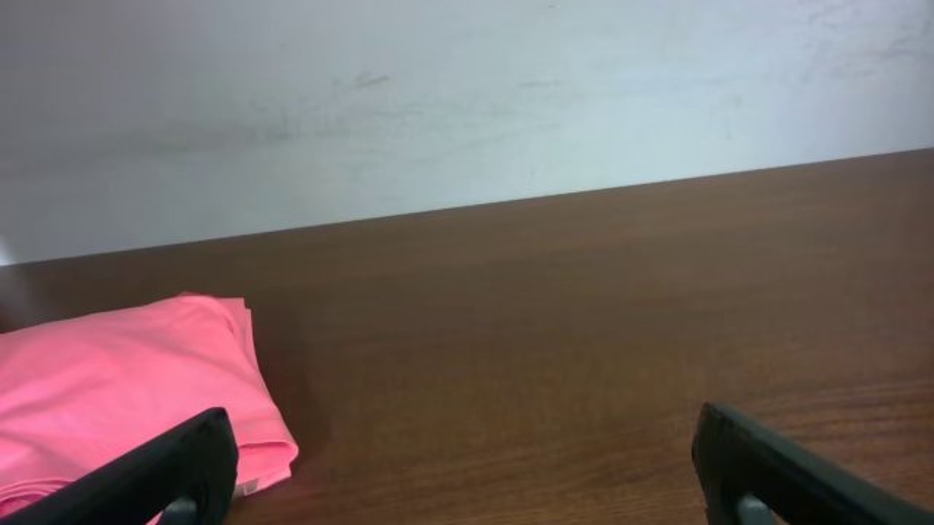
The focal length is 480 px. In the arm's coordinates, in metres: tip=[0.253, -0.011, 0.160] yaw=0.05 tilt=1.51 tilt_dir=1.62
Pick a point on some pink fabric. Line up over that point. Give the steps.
Pink fabric: at (111, 374)
Spot straight below the gripper: below the picture
Gap right in the picture ≈ -0.216 m
Gap up in the picture ≈ 0.140 m
Picture right, in the arm's axes = (cos(yaw), sin(yaw)) = (cos(0.05), sin(0.05)) = (0.999, 0.050)
Picture up, in the arm's axes = (-sin(yaw), cos(yaw)) = (-0.050, 0.999)
Move = gap right × picture right + gap up × picture up = -0.216 × (0.999, 0.050) + 0.140 × (-0.050, 0.999) = (-0.223, 0.129) m
Target = tip + move = (0.253, -0.011) + (-0.223, 0.129) = (0.030, 0.118) m
Distance to move = √((-0.223)² + 0.129²) = 0.258 m
Lined up to begin with (within 0.02 m)? 0.258 ≥ 0.02, so no
